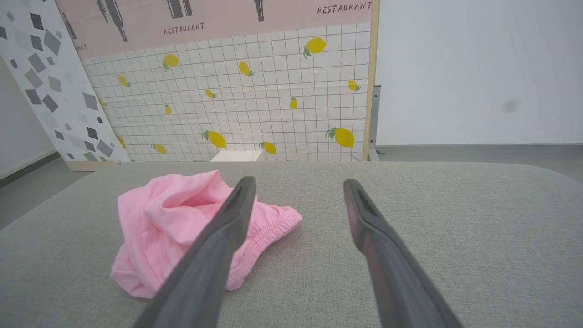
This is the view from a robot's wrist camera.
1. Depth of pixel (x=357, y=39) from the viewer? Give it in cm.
71.5 cm
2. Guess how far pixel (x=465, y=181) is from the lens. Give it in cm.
36.1 cm
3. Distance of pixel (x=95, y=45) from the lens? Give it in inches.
35.3 in
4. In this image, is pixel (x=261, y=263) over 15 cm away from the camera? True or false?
true
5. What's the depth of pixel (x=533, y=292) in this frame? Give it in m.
0.202 m
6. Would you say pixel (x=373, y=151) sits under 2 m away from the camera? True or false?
true
